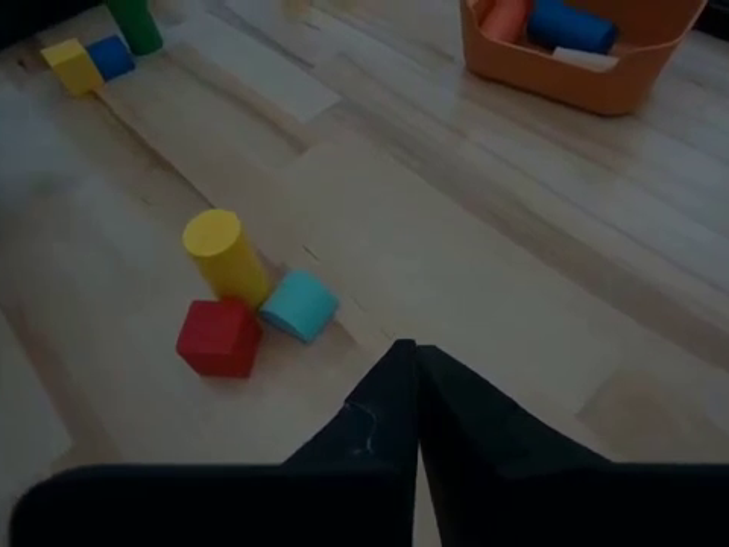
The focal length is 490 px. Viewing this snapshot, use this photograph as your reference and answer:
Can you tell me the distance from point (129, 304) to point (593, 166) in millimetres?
308

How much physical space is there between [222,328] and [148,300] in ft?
0.263

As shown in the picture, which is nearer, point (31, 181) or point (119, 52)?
point (31, 181)

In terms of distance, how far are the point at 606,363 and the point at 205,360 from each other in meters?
0.204

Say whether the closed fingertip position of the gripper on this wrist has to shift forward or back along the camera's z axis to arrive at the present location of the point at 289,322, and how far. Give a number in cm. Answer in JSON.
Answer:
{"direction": "forward", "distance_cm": 15.3}

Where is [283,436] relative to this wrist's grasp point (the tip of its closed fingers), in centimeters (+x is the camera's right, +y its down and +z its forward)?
(-5.3, 6.2, 13.6)

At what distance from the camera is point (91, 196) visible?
1.164ft

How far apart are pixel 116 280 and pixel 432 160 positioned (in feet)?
0.725

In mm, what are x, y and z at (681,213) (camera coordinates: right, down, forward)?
(195, -37, 298)

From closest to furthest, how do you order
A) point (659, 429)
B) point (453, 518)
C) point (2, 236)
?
point (453, 518), point (659, 429), point (2, 236)

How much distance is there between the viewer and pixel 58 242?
1.092 feet

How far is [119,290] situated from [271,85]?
209 millimetres

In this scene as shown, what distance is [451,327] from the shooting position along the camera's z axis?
0.884ft

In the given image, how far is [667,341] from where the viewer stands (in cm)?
25.3

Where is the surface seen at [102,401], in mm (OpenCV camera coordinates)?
(-140, 69, 265)

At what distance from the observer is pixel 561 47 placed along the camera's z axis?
1.124ft

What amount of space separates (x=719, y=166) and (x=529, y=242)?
0.143 m

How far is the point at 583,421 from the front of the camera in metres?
0.234

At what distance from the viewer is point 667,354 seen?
0.817 feet

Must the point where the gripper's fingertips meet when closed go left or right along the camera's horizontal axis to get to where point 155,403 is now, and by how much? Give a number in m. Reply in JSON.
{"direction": "left", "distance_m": 0.123}

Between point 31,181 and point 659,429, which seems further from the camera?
point 31,181

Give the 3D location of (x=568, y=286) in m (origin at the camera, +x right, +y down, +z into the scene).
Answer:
(0.116, 0.007, 0.277)

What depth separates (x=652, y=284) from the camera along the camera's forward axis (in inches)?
10.72

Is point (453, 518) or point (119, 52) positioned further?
point (119, 52)

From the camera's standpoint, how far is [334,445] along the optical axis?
0.203 feet

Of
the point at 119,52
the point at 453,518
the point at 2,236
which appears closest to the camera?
the point at 453,518

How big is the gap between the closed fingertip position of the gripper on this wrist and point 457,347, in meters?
0.159
